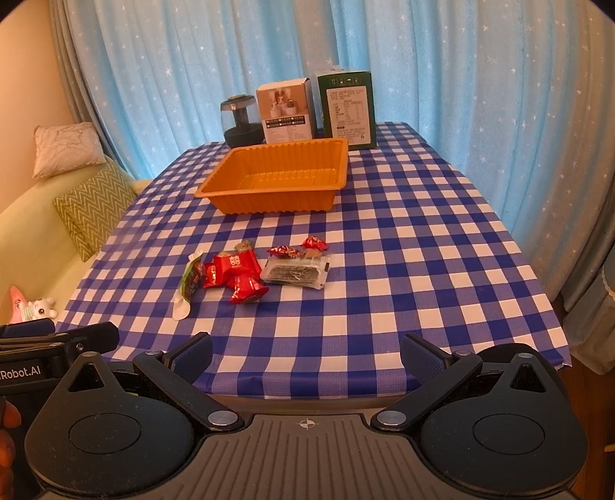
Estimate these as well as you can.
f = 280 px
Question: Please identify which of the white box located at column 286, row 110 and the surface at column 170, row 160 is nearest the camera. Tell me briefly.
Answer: Should be the white box located at column 286, row 110.

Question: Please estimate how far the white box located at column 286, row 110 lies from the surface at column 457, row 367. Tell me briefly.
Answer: 0.76 m

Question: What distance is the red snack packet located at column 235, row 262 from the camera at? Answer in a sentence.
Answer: I'd say 0.39 m.

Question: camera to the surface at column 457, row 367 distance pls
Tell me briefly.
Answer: Depth: 0.07 m.

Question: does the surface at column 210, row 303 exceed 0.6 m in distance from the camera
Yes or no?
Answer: No.

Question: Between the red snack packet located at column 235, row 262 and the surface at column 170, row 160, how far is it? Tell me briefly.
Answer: Approximately 1.24 m.

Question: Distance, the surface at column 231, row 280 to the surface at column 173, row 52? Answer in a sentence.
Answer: That's roughly 1.13 m.

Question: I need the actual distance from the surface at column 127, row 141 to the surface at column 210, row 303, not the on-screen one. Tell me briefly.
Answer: ~1.46 m

